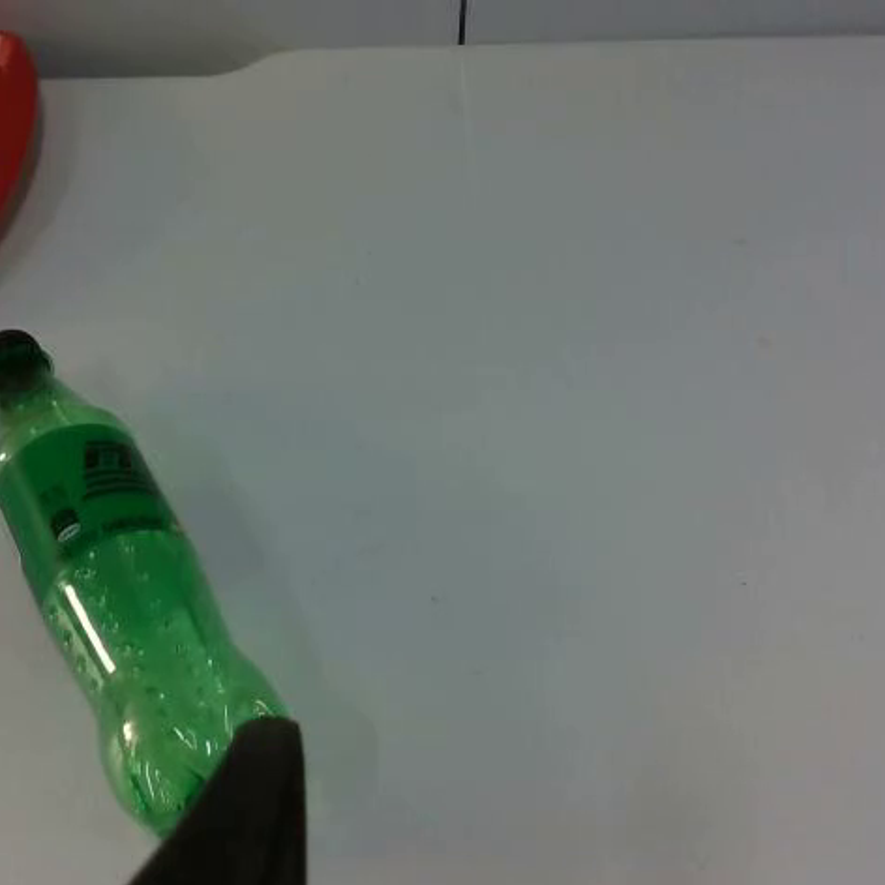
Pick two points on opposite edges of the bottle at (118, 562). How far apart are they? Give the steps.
Real size ≈ 5.7 cm
Opposite edges: (40, 606), (181, 527)
Apparent size = √((181 - 40)² + (606 - 527)²) = 162 px
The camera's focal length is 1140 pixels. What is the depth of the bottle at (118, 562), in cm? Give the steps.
Distance = focal length · real size / apparent size = 1140 · 5.7 / 162 = 40.1 cm
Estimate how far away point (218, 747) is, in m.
0.36
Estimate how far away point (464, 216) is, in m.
0.61
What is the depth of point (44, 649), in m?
0.45
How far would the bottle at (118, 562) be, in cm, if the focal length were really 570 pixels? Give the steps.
Distance = focal length · real size / apparent size = 570 · 5.7 / 162 = 20.1 cm
